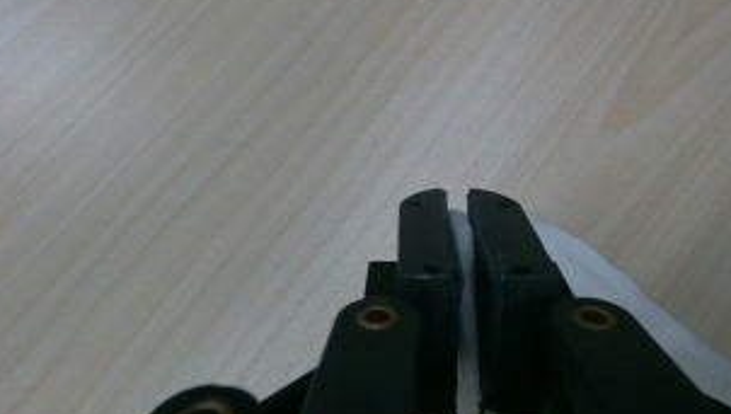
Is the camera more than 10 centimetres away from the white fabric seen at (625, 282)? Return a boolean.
True

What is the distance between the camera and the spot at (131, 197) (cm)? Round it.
21 centimetres.

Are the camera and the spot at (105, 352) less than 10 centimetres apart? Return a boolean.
False

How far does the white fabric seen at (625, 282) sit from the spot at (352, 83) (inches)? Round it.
5 inches.

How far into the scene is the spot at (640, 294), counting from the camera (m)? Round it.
0.16 metres.

